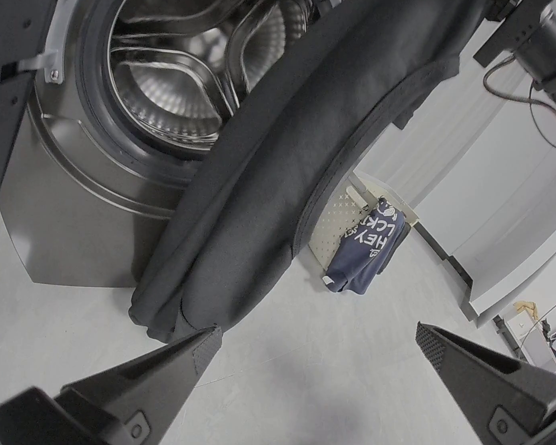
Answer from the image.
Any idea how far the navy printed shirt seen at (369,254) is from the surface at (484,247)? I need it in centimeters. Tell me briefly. I'd say 211cm.
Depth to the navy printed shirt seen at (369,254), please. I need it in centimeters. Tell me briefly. Looks like 59cm.
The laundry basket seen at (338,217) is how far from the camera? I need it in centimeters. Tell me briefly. It's about 71cm away.
